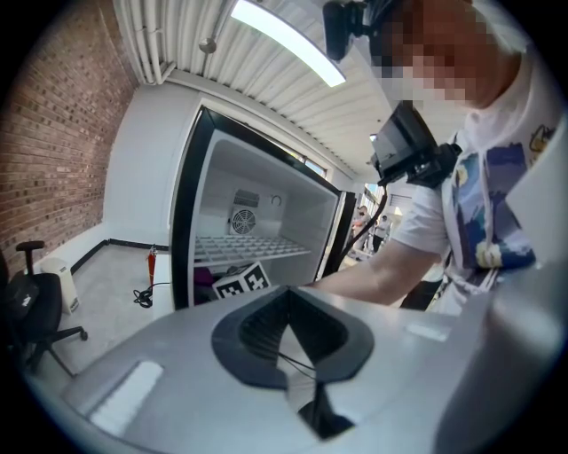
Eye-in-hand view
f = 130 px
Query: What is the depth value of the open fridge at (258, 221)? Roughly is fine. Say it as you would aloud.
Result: seventeen inches
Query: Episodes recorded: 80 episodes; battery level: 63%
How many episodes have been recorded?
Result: 80 episodes have been recorded.
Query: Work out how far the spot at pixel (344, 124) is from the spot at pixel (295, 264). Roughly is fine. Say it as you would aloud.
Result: ninety-seven inches
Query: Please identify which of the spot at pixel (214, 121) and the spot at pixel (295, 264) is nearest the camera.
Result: the spot at pixel (214, 121)
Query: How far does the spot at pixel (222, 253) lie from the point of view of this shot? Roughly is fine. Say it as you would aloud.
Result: ten inches
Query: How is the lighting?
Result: Bright indoor lighting
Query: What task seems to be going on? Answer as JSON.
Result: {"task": "using a hand-held gripper at an open fridge"}
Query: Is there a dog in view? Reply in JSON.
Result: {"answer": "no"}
